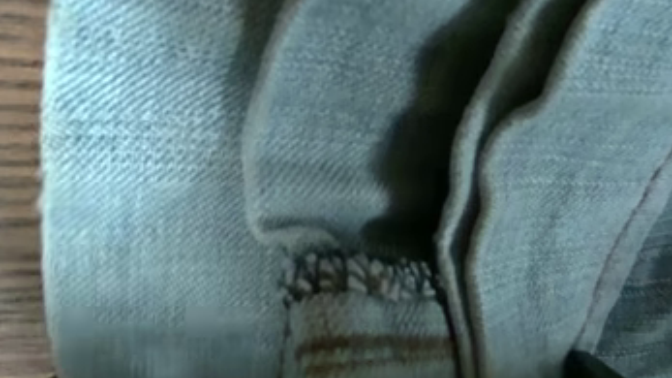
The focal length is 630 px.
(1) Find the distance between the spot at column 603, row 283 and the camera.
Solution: 102 millimeters
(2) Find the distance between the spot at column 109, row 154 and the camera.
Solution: 75 millimeters
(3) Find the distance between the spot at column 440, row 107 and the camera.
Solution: 85 millimeters
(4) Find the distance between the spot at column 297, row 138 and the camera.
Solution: 80 millimeters
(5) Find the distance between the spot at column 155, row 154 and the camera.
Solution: 76 millimeters
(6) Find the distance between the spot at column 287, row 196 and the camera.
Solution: 82 millimeters
